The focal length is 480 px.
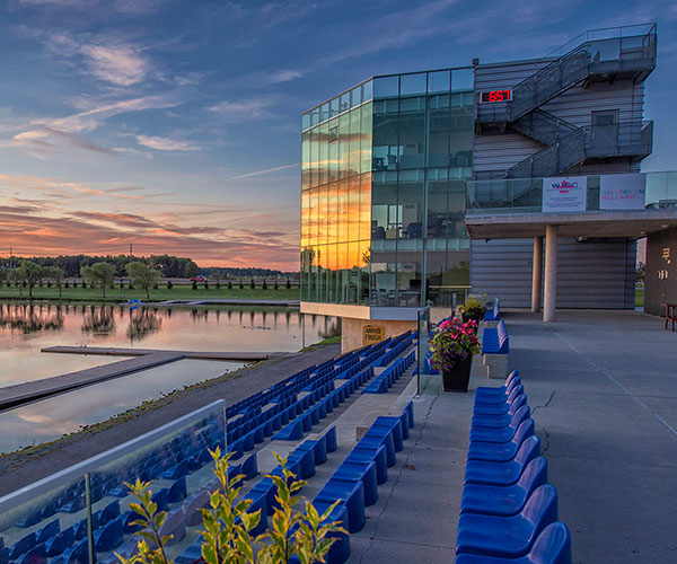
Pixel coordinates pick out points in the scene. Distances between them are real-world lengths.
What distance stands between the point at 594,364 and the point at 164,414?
54.3 feet

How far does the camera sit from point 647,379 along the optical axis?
10.3m

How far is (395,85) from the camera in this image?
28.2 m

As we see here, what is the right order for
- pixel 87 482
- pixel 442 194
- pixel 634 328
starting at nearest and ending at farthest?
pixel 87 482 → pixel 634 328 → pixel 442 194

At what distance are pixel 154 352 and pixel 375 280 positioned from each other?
20.3 metres

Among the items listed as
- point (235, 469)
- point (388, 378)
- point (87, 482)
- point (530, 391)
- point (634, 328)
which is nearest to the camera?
point (87, 482)

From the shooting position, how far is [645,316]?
24.4 metres

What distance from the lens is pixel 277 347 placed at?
43250mm

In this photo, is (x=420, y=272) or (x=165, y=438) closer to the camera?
(x=165, y=438)

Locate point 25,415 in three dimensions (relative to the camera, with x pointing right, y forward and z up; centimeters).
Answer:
(-1424, 2194, -608)

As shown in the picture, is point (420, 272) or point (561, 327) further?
point (420, 272)

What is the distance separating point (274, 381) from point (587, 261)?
62.5 feet

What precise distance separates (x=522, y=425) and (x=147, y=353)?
3793 cm

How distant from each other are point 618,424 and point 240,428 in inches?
301

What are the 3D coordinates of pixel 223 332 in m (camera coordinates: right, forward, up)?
(-12.96, 54.59, -5.68)

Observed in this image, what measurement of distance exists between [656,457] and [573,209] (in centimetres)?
1548

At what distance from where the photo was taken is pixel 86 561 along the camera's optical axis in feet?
9.75

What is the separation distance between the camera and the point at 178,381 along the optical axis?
96.5ft

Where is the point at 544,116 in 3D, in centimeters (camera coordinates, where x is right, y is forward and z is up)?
(1165, 2730, 935)

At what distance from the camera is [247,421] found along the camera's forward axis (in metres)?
12.4

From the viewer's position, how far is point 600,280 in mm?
27391

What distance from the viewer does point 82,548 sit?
297cm

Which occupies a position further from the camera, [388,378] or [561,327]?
[561,327]
